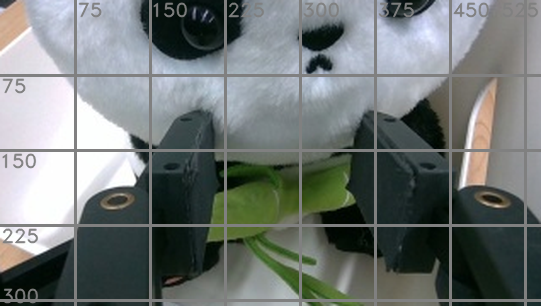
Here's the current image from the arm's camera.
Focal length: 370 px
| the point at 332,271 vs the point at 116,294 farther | the point at 332,271 |
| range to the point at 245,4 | 8.9 centimetres |
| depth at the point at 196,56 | 9.9 centimetres |
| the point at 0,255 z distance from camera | 22.4 centimetres |
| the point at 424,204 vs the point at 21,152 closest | the point at 424,204 |
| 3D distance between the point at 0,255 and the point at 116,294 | 23.1 centimetres |
